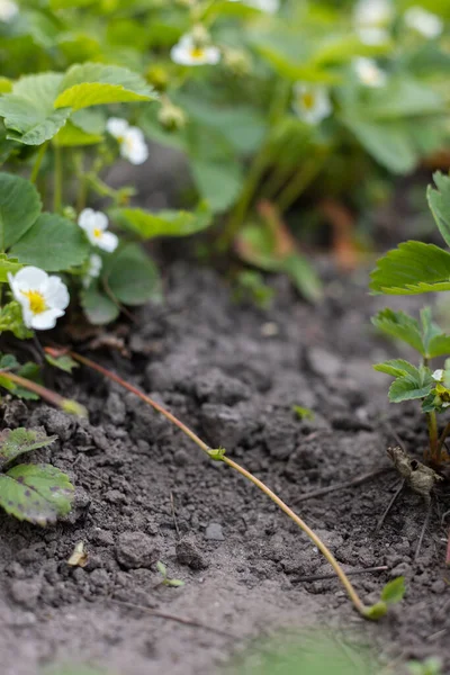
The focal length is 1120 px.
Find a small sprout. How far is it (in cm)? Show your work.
Location: (387, 599)
Opposite edges: (369, 618), (404, 577)
Size in pixels = sqrt((404 - 369)^2 + (618 - 577)^2) = 54 px
Physical size: about 2.1 cm
Distance = focal length * physical size / size in pixels = 1120 * 2.1 / 54 = 43.6 cm
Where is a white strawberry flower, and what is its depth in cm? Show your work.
Location: (39, 297)
Opposite edges: (21, 269), (55, 324)
Size in pixels = sqrt((55 - 21)^2 + (324 - 269)^2) = 65 px
Physical size: about 2.8 cm
Distance = focal length * physical size / size in pixels = 1120 * 2.8 / 65 = 48.2 cm
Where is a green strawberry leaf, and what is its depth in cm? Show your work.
Location: (101, 87)
Opposite edges: (59, 88), (151, 87)
Size in pixels = sqrt((151 - 59)^2 + (88 - 87)^2) = 92 px
Physical size: about 4.3 cm
Distance = focal length * physical size / size in pixels = 1120 * 4.3 / 92 = 52.3 cm
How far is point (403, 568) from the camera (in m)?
0.474
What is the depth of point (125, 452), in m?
0.530
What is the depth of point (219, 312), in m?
0.690
